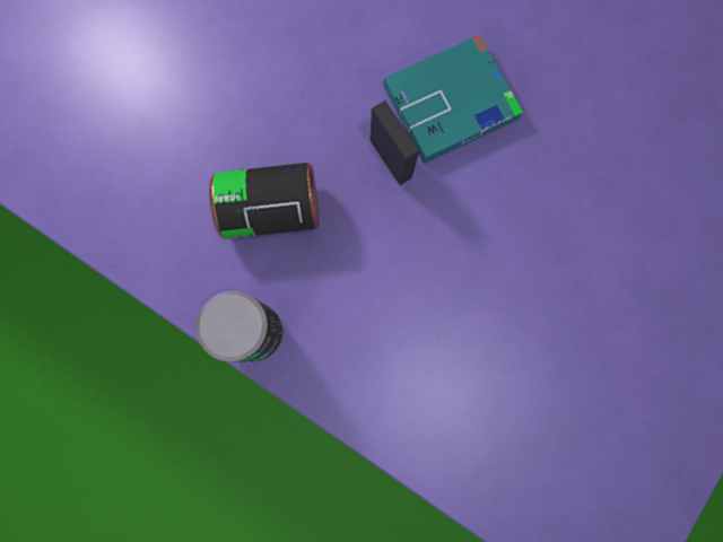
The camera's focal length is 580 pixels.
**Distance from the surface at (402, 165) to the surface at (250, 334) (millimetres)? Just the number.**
241

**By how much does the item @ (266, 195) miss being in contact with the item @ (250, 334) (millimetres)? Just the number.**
70

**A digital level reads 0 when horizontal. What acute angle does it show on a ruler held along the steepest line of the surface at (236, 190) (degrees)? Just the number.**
7

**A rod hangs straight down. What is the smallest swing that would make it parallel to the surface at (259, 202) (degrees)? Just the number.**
72

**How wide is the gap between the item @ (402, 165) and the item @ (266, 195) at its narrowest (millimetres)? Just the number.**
79

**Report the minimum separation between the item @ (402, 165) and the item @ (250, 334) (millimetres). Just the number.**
206

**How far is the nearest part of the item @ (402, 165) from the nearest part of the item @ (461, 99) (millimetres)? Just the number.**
21

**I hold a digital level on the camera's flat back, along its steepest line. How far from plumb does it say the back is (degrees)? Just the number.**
81

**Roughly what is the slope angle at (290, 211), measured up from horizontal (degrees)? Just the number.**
39

